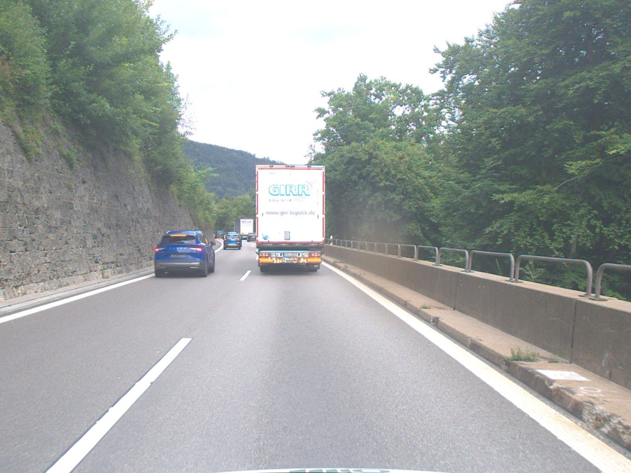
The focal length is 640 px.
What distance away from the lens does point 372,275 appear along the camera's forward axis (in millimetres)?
21644

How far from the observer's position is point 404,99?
66969 mm

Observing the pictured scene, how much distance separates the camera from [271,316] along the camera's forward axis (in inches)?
470

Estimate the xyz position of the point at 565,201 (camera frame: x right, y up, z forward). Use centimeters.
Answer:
(966, 129, 2477)

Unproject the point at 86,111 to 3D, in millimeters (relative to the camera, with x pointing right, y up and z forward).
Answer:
(-7501, 3899, 20699)

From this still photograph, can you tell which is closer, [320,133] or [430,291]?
[430,291]

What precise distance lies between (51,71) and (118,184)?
930cm

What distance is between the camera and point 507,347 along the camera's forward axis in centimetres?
786

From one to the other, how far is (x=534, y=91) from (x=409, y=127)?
46.0 metres

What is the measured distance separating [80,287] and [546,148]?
71.0 ft

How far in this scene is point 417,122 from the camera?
6737 centimetres

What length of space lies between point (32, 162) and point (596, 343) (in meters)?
14.8

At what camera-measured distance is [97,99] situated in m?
21.0

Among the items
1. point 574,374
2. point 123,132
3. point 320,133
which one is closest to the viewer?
point 574,374

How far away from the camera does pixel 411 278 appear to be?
1696cm

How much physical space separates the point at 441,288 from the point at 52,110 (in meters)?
13.0

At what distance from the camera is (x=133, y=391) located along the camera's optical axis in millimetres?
6050

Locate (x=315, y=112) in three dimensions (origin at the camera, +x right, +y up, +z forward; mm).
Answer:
(-28, 12693, 68513)

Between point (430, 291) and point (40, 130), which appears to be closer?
point (430, 291)

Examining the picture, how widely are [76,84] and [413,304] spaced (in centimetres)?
1293

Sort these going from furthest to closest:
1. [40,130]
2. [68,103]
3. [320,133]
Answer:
[320,133] → [68,103] → [40,130]

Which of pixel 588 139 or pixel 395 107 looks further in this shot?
pixel 395 107

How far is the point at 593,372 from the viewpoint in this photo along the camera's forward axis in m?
6.70
